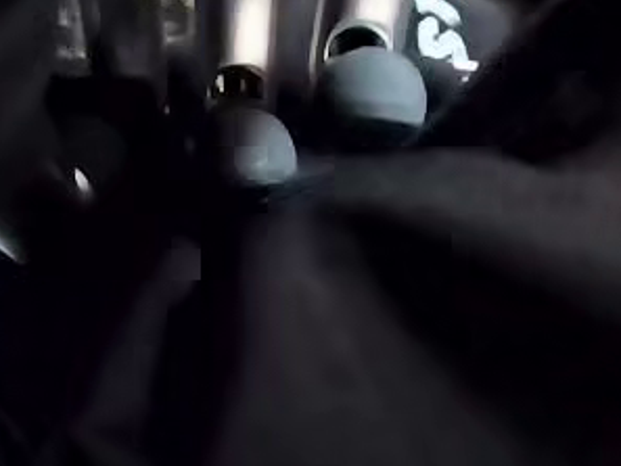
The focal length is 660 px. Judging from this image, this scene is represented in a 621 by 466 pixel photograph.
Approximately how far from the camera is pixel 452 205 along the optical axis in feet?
0.286

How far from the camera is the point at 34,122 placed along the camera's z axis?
0.072m

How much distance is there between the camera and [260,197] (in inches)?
4.43

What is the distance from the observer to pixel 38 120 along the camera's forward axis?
72 millimetres

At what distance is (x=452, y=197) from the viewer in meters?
0.088

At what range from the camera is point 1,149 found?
7.0 centimetres

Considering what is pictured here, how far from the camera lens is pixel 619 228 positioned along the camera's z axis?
0.264 ft

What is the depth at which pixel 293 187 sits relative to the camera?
114mm
